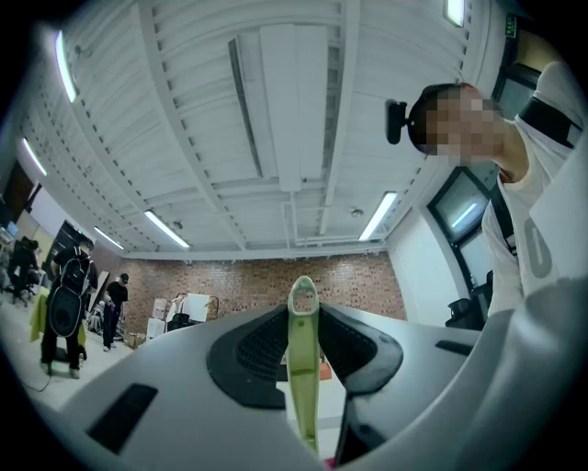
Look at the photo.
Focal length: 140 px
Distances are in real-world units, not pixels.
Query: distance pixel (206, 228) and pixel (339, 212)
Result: 2.83 meters
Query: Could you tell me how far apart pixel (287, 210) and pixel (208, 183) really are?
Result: 1.34 meters
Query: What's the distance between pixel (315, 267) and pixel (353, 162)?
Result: 2.14 meters
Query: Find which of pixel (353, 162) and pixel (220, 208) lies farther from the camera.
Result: Pixel (220, 208)
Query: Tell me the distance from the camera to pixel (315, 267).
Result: 2.96 meters
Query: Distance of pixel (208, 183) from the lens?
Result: 1.79 meters
